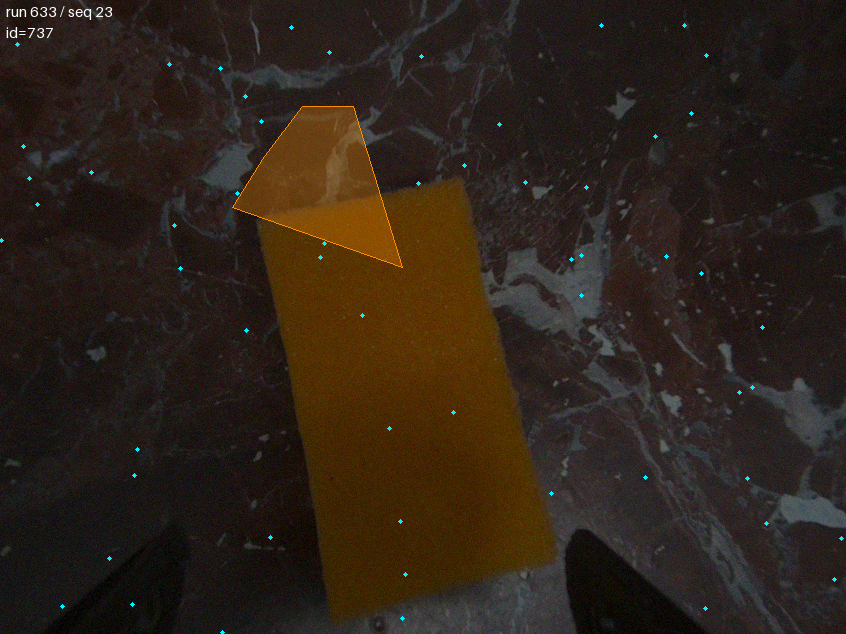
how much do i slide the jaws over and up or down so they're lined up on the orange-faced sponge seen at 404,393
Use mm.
right by 11 / up by 16
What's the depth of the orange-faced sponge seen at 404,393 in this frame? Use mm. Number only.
122
